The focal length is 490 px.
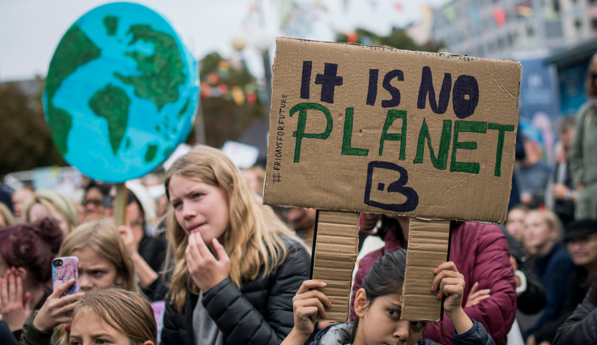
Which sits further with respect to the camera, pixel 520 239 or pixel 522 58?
pixel 522 58

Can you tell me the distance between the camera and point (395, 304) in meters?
1.72

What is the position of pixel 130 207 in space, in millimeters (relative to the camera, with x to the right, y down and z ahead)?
(-1315, 272, 3846)

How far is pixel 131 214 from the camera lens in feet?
12.7

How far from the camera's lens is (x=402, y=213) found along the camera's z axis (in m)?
1.57

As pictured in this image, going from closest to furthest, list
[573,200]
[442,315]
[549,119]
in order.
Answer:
[442,315] → [573,200] → [549,119]

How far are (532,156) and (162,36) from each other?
642cm

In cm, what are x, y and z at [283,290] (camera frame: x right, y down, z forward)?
(-6, 51, 211)

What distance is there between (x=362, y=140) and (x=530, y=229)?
12.3 ft

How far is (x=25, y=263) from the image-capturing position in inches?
102

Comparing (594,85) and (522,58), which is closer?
(594,85)

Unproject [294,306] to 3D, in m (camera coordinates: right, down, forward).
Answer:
(-0.01, 0.42, 1.54)

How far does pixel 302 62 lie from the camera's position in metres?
1.56

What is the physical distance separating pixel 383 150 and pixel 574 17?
1742 inches

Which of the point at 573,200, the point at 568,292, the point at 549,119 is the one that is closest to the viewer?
the point at 568,292

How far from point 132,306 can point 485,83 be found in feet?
4.91

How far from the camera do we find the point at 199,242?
201cm

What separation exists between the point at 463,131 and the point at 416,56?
284 millimetres

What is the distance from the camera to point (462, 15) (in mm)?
44281

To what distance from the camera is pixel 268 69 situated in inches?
326

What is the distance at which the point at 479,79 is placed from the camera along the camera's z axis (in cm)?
157

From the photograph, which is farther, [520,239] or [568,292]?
[520,239]

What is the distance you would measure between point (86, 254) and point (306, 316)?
1370mm
